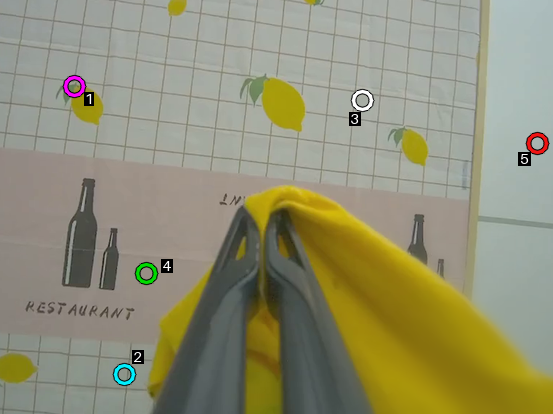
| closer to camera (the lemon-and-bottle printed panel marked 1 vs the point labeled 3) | lemon-and-bottle printed panel marked 1 |
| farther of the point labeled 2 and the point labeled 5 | point labeled 5 |
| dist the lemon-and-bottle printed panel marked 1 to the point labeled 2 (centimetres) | 43.5 |
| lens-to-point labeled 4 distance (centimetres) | 50.9 |
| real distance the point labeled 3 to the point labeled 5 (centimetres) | 35.9 |
